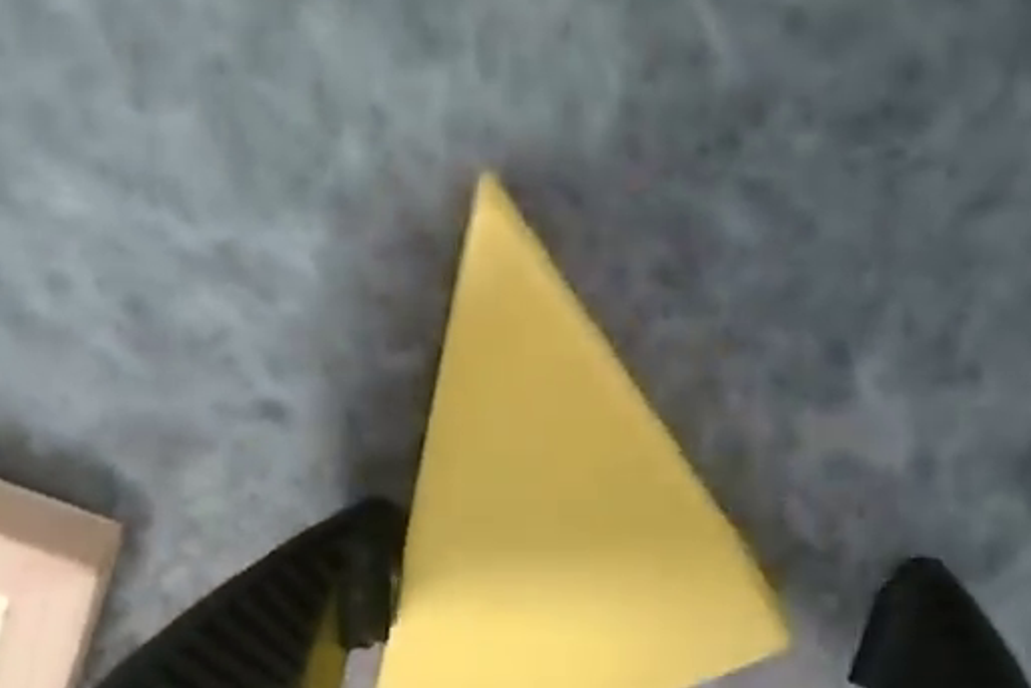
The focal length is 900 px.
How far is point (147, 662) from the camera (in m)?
0.090
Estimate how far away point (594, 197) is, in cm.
9.2
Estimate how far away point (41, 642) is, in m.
0.112
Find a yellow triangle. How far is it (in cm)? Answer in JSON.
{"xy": [582, 586], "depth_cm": 10.6}
